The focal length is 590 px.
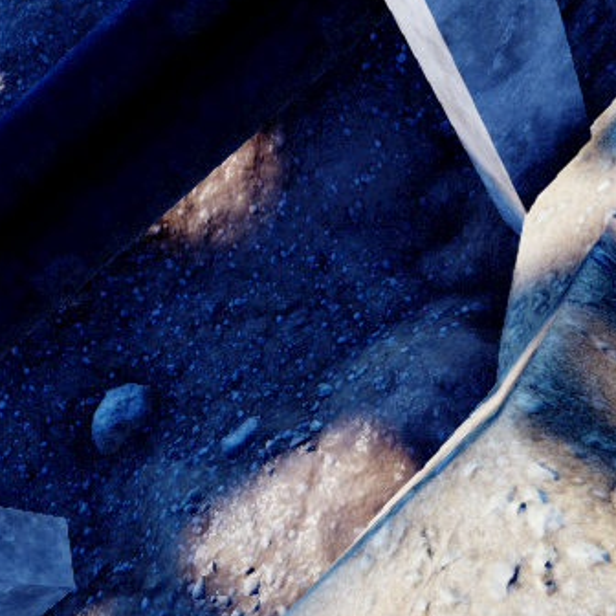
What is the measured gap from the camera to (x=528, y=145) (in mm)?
3448

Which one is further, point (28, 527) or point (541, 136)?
point (28, 527)

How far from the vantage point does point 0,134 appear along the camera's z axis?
4778 millimetres

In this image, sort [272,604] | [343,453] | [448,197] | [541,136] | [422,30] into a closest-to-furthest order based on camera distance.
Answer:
[422,30]
[541,136]
[272,604]
[343,453]
[448,197]

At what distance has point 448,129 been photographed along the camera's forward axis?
5.71 m

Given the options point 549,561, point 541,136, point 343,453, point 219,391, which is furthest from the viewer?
point 219,391

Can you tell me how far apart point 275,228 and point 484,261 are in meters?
2.43

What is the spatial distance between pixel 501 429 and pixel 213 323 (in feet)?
17.7

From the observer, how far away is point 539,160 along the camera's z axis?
357 centimetres

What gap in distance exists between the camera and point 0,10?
8838 millimetres

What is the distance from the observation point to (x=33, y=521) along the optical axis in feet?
16.1

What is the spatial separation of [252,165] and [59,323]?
9.37 ft

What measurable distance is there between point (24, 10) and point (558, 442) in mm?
9777

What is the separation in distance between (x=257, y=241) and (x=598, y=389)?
5.11 m

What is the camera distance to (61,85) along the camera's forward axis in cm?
465

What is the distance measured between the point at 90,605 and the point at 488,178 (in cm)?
485

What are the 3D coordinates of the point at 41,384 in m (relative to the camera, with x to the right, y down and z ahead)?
(-2.95, 0.83, 6.87)

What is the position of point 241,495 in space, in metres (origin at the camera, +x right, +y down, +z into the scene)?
(-0.52, 1.50, 4.87)

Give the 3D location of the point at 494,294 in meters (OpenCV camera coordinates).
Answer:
(1.62, -0.13, 4.95)

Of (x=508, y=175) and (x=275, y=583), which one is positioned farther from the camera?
(x=275, y=583)

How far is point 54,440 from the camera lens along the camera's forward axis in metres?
6.73

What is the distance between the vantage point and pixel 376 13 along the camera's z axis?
15.3ft

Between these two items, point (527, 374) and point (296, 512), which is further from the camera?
point (296, 512)
